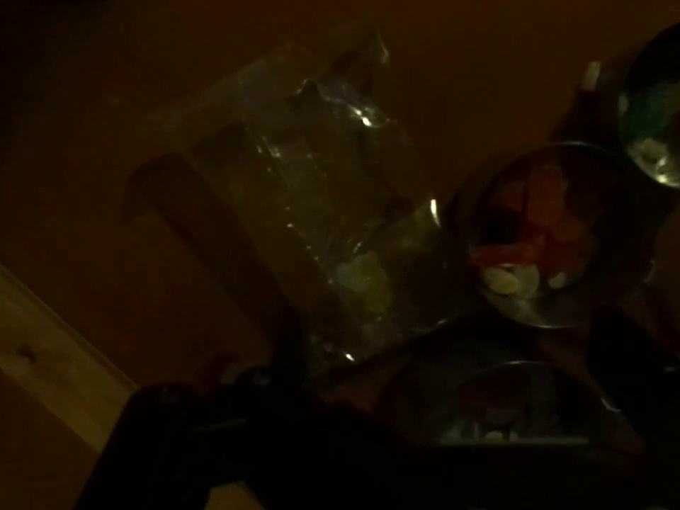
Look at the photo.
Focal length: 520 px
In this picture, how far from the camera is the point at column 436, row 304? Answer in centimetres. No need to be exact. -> 22cm
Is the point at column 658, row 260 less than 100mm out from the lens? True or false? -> false
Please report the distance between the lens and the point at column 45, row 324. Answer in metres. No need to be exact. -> 0.23m
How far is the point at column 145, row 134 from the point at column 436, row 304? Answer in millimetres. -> 138mm
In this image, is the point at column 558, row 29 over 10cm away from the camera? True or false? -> true
